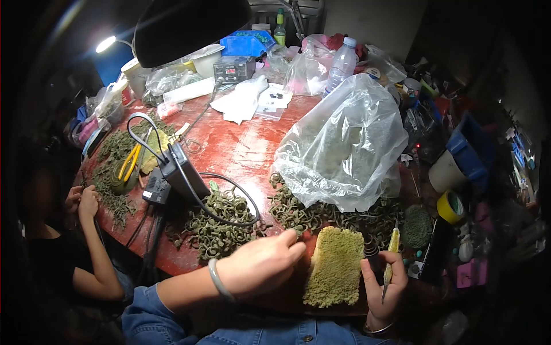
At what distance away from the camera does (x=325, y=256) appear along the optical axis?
0.861 ft

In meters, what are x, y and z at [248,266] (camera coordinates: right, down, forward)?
(-0.043, 0.104, 0.196)

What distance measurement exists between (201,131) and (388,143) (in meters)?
0.434

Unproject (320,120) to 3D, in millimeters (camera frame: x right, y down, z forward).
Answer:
(66, -109, 305)

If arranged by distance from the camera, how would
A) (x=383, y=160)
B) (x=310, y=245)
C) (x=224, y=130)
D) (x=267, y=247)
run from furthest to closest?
(x=224, y=130) > (x=310, y=245) > (x=383, y=160) > (x=267, y=247)

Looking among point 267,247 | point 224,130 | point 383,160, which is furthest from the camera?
point 224,130

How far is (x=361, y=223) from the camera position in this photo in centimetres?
32.4

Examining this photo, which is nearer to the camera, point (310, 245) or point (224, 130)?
point (310, 245)

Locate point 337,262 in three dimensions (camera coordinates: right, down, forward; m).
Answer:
(0.087, 0.134, 0.258)

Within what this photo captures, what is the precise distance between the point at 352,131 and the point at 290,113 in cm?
24.6

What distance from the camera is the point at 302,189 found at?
0.907 ft

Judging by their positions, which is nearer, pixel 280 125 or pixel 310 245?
pixel 310 245

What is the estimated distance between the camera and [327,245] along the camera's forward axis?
0.274m

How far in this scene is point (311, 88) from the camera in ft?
1.626

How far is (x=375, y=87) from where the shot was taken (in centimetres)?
20.8

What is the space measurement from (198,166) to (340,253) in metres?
0.350

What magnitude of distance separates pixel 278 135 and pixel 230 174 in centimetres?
15.1

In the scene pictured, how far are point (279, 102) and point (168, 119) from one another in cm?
35.2

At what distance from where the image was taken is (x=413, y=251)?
304mm

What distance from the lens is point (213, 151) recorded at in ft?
1.304

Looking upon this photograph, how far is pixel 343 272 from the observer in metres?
0.250

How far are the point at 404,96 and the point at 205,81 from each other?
2.293ft
